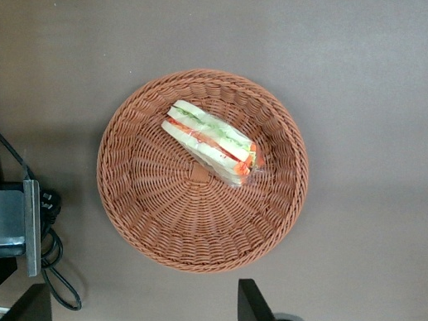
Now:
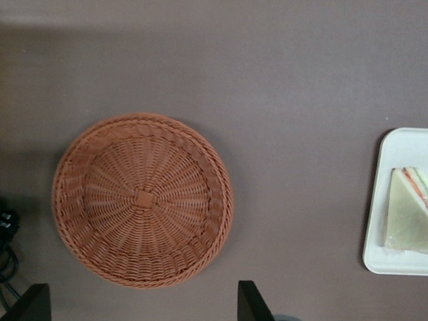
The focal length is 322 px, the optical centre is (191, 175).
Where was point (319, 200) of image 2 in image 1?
[407, 167]
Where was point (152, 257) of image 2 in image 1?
[209, 238]
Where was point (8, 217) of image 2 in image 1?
[49, 197]
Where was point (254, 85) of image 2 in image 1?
[330, 29]
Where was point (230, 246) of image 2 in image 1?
[298, 223]
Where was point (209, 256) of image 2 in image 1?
[278, 236]
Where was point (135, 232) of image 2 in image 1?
[189, 211]
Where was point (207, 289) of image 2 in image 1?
[270, 272]
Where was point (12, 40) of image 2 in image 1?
out of view
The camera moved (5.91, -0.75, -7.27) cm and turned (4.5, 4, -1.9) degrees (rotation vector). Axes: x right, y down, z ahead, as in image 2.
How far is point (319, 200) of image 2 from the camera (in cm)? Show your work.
Same point in image 1: (407, 167)
Lens distortion: small
Corrected for the turn = (407, 167) rotated by (-4.5, -4, 1.9) degrees = (376, 199)
Disparity in x = 376 - 319 = 57 px
Pixels from centre = 376 - 191 = 185 px
Depth = (focal length * move right - pixels from centre * move ahead) / disparity = (322 * 5.91 - 185 * (-7.27)) / 57 = (1903.02 - (-1344.95)) / 57 = 3247.97 / 57 = 57.0 cm
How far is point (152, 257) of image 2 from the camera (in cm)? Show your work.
Same point in image 1: (209, 238)
Lens distortion: small
Corrected for the turn = (209, 238) rotated by (-4.5, -4, 1.9) degrees = (184, 265)
Disparity in x = 184 - 152 = 32 px
Pixels from centre = 184 - 191 = -7 px
Depth = (focal length * move right - pixels from centre * move ahead) / disparity = (322 * 5.91 - (-7) * (-7.27)) / 32 = (1903.02 - 50.89) / 32 = 1852.13 / 32 = 57.9 cm
